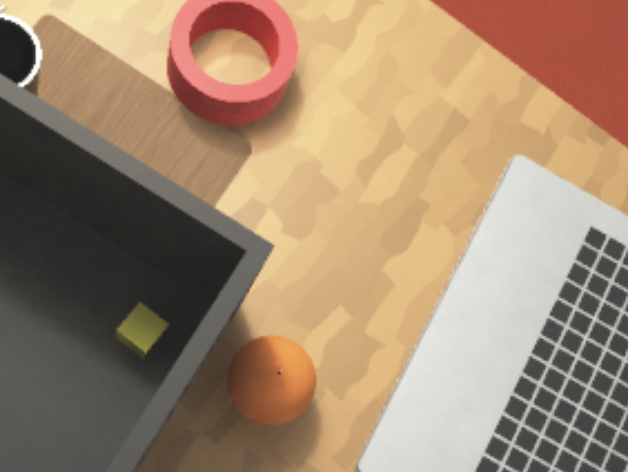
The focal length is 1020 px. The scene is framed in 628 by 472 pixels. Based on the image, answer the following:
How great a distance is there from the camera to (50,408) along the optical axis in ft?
2.55

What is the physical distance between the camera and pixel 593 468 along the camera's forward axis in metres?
0.84

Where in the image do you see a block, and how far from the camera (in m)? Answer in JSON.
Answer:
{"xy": [141, 330], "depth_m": 0.781}

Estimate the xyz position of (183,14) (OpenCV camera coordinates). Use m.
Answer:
(-0.108, -0.183, 0.850)

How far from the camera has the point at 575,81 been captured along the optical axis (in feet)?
5.70

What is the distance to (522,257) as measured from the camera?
887 mm

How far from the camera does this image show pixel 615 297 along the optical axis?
89.2 centimetres

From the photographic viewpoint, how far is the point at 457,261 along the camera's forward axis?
881 millimetres

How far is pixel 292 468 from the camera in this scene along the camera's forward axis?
2.642ft

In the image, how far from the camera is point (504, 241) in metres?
0.89

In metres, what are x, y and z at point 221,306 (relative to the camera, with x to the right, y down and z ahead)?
(-0.060, 0.046, 0.658)
